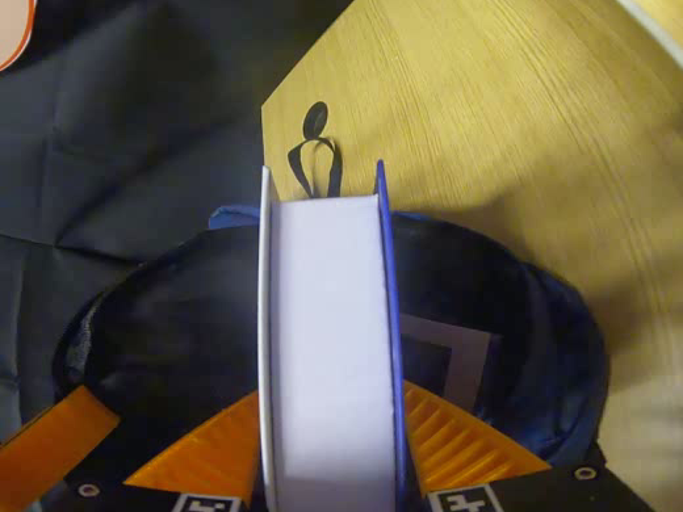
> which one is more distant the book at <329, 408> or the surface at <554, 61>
surface at <554, 61>
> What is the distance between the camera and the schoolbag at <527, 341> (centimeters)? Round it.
21
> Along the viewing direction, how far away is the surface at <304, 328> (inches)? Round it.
5
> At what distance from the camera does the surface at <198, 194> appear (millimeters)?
768
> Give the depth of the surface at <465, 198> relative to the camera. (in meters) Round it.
0.34
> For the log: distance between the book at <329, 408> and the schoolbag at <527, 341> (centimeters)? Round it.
14
